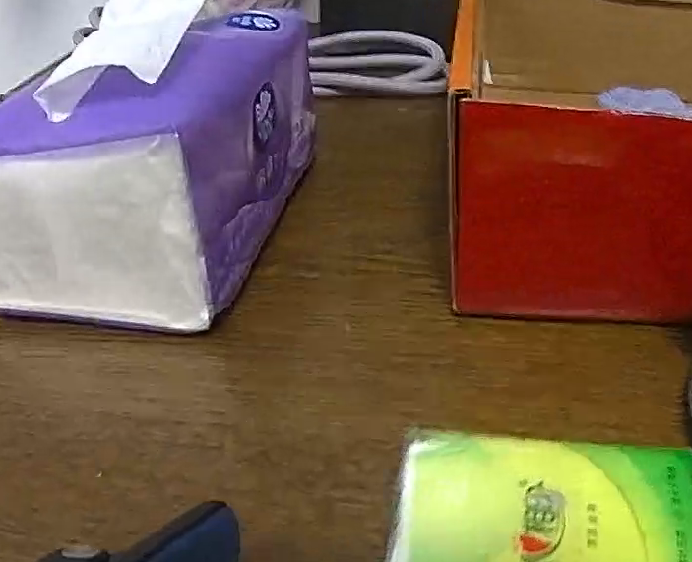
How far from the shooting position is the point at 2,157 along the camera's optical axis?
207 millimetres

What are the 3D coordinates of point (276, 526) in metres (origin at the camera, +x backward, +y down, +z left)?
(-0.166, 0.057, 0.018)

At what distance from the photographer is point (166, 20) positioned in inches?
8.56

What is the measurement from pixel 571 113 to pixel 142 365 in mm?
144

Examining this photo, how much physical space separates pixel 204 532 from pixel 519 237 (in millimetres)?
124

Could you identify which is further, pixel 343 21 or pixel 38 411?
pixel 343 21

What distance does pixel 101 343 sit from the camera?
0.231 metres

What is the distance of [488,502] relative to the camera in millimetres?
141

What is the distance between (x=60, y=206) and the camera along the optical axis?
0.691 feet

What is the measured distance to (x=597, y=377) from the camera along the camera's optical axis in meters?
0.200

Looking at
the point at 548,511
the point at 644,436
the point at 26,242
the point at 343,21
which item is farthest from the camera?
the point at 343,21

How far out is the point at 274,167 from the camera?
0.895ft

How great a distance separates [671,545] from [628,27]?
325mm

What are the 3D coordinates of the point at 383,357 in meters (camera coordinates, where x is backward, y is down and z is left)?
(-0.214, 0.022, -0.011)

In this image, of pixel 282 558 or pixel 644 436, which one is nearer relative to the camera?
pixel 282 558

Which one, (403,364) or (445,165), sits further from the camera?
(445,165)

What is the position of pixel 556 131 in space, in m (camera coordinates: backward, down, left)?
(-0.183, -0.040, -0.054)

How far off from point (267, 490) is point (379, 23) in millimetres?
359

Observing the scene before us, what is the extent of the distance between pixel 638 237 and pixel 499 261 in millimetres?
41

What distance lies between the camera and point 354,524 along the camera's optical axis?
0.165m

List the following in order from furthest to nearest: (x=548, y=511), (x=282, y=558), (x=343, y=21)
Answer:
(x=343, y=21)
(x=282, y=558)
(x=548, y=511)

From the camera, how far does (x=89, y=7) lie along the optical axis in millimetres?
626

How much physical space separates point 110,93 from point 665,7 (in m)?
0.302
